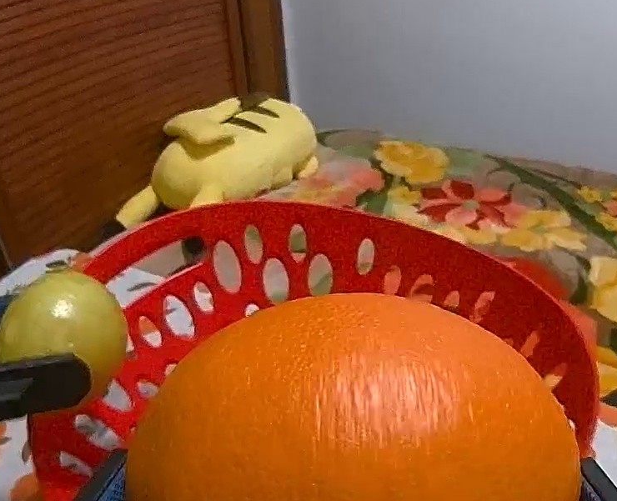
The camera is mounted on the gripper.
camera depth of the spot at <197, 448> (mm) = 78
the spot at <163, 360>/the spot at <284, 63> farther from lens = spot at <284, 63>
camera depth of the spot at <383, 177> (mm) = 1219
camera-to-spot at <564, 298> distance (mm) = 792
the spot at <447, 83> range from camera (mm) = 1981
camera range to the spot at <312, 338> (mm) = 87
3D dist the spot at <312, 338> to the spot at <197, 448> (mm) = 27
